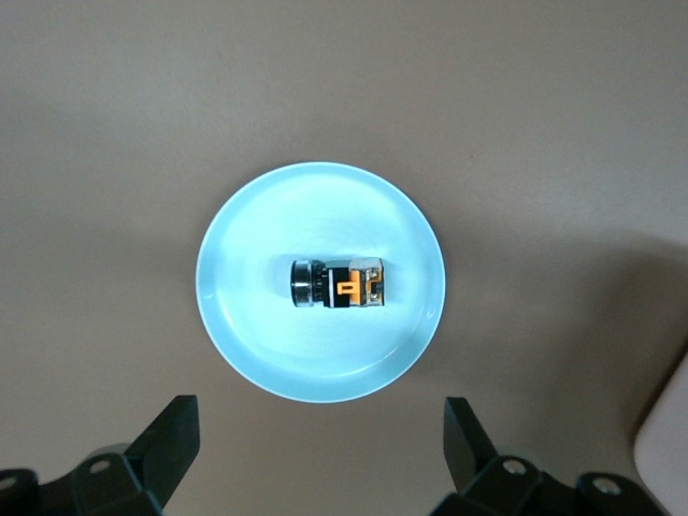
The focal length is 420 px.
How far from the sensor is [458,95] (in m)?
0.302

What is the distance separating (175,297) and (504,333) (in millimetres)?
268

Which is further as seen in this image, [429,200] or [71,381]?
[71,381]

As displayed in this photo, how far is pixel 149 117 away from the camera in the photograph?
11.93 inches

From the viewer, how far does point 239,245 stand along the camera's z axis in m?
0.318

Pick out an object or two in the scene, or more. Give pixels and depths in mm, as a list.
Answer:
- light blue plate [247, 323]: 332 mm
- orange switch [343, 287]: 293 mm

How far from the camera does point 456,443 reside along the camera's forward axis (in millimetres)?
134

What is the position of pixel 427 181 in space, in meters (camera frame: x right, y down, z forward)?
(0.060, -0.062, 0.315)

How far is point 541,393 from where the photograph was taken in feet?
1.155

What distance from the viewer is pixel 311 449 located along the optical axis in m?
0.361

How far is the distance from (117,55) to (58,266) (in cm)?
16.6

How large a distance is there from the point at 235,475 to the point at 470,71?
382mm

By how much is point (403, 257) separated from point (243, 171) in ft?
0.450

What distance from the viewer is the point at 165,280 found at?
0.329 meters

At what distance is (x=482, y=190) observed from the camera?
31.7cm

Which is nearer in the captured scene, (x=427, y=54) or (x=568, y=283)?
(x=427, y=54)

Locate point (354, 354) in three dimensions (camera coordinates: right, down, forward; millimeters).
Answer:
(5, 74, 338)
